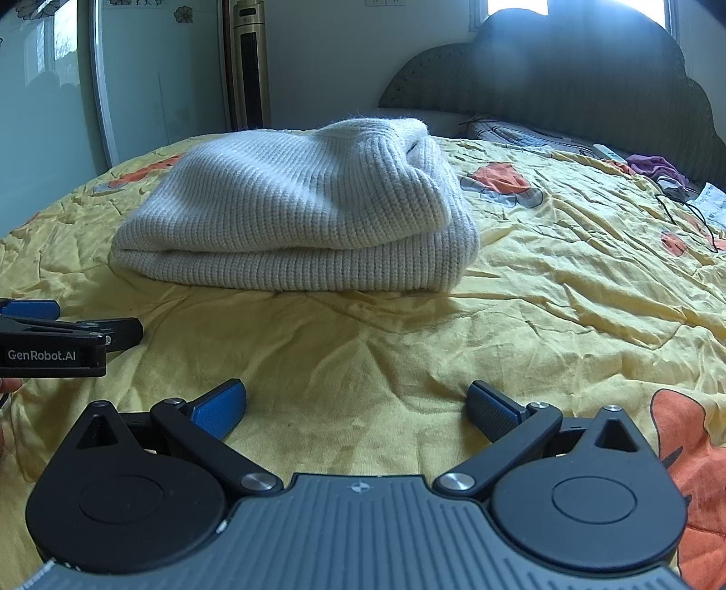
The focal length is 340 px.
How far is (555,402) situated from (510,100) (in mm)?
1490

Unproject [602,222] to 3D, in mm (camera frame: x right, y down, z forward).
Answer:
(278, -92, 303)

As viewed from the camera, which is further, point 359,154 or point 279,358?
point 359,154

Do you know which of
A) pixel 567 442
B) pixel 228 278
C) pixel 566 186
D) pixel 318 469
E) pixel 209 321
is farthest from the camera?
pixel 566 186

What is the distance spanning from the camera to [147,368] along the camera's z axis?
15.5cm

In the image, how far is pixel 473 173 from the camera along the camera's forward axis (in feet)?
1.41

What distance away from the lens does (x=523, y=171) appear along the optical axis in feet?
1.52

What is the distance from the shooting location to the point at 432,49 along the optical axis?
1103 millimetres

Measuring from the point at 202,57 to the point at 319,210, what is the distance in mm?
1549

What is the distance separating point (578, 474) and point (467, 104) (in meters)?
1.53

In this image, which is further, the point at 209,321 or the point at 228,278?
the point at 228,278

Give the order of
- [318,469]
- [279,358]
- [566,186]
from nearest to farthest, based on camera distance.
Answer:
1. [318,469]
2. [279,358]
3. [566,186]

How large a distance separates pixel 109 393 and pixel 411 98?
1.50 meters

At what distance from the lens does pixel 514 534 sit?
4.1 cm

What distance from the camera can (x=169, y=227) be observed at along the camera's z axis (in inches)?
7.59

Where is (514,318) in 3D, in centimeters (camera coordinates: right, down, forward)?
(9.4, 0.9, 18.8)

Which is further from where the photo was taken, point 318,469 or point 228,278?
point 228,278

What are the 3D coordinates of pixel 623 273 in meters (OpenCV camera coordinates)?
(0.227, -0.026, 0.222)

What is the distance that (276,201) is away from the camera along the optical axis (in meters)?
0.18

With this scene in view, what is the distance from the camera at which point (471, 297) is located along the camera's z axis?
20.6cm

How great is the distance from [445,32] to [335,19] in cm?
48.0

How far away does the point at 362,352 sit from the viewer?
0.17 meters

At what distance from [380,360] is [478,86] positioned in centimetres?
146.6
